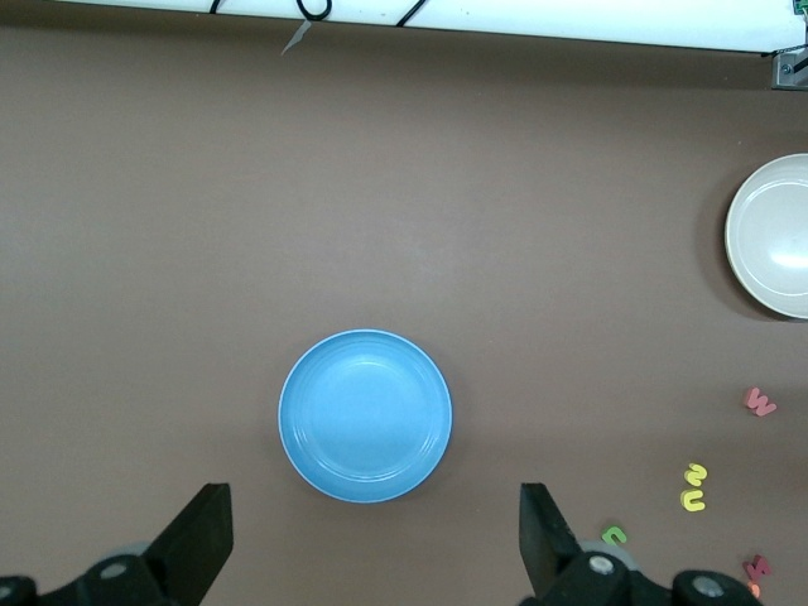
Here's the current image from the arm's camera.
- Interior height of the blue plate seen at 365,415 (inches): 0.6 inches
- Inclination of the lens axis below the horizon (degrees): 88 degrees
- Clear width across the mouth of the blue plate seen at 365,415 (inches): 7.3 inches
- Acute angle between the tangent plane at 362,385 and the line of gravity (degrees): 89 degrees
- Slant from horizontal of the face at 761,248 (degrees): 2 degrees
